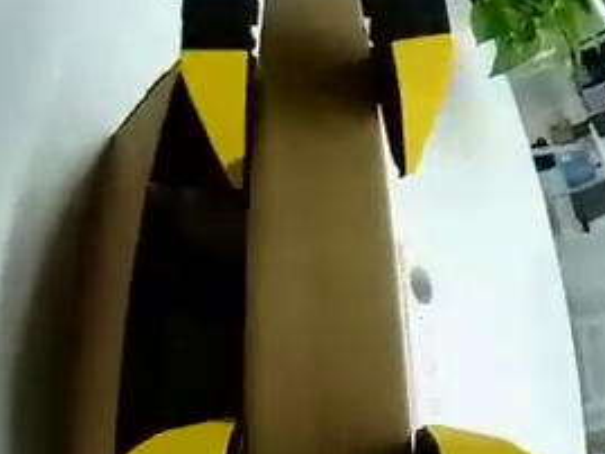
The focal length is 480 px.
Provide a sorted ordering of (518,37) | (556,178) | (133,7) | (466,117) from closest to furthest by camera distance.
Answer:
(133,7)
(518,37)
(466,117)
(556,178)

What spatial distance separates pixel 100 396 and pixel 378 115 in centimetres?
15.7

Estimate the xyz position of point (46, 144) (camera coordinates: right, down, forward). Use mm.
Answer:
(-157, -50, 258)

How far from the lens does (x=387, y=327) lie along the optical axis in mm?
111

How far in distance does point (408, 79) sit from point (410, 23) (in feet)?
0.059

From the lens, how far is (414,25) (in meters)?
0.133

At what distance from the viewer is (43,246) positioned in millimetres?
240

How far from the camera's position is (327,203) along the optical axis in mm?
130

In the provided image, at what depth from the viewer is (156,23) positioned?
35.2cm

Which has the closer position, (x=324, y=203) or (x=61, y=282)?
(x=324, y=203)

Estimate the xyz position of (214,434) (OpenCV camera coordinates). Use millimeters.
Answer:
(-20, 46, 97)

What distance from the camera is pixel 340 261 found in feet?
0.396

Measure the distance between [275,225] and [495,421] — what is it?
528 millimetres

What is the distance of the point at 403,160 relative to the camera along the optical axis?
0.500 feet

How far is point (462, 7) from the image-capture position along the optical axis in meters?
0.632

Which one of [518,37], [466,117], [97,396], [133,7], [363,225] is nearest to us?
[363,225]

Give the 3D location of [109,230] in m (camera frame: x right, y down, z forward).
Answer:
(-0.099, 0.002, 0.228)

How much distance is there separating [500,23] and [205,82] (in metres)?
0.592

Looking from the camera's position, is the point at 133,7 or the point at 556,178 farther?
the point at 556,178

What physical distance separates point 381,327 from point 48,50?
0.290 metres

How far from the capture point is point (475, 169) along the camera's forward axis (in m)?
0.727

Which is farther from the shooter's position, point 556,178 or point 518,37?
point 556,178

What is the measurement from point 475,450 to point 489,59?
117.8 centimetres
